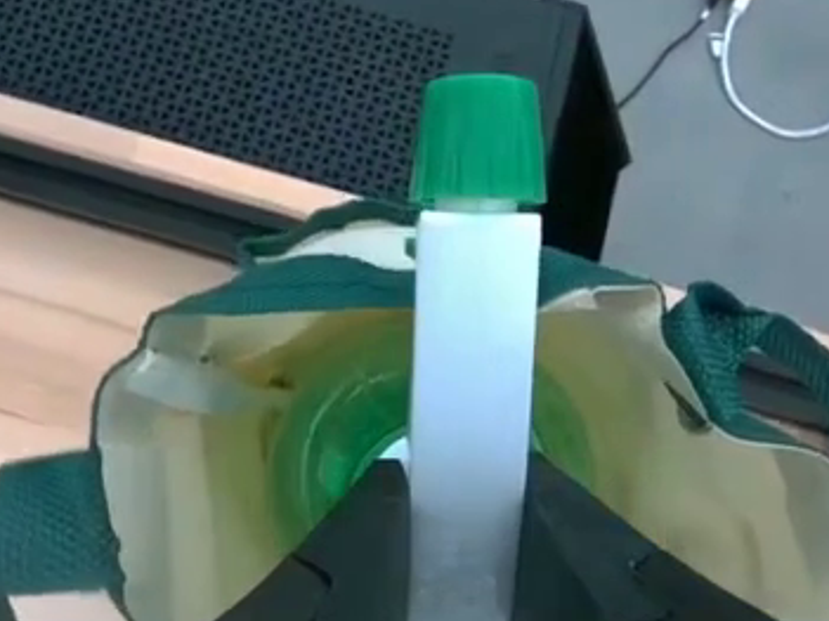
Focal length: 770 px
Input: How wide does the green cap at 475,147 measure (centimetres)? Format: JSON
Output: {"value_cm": 1.5}
